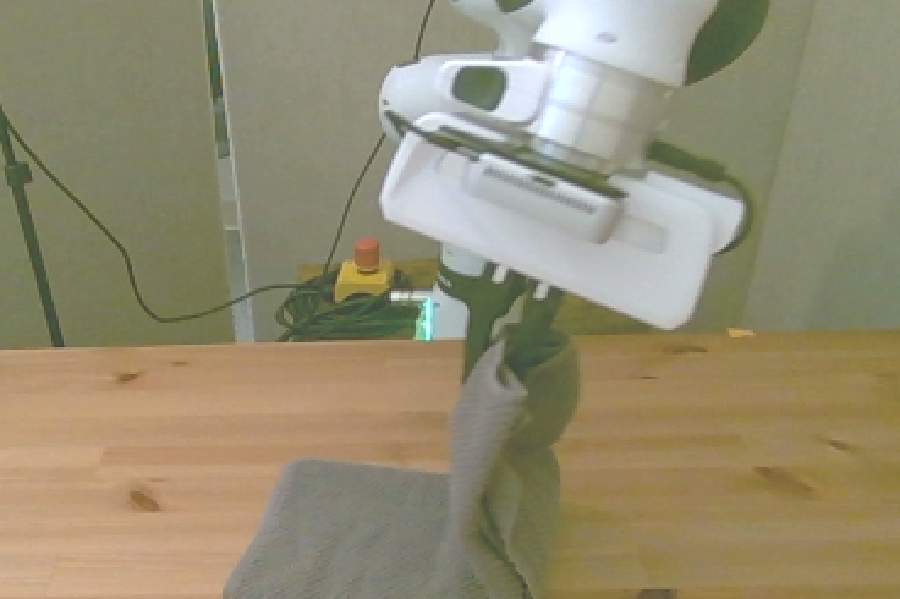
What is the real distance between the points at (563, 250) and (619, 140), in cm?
7.1
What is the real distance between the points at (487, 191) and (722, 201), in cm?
13.2
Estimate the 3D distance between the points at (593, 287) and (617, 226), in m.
0.037
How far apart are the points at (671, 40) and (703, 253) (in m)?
0.115
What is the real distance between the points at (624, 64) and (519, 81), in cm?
5.7
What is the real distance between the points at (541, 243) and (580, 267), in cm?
2.7
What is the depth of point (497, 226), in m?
0.571
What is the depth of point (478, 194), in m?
0.570
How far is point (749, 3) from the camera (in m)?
0.576
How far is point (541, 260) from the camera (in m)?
0.568
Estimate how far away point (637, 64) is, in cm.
50.0
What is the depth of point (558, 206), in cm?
55.7
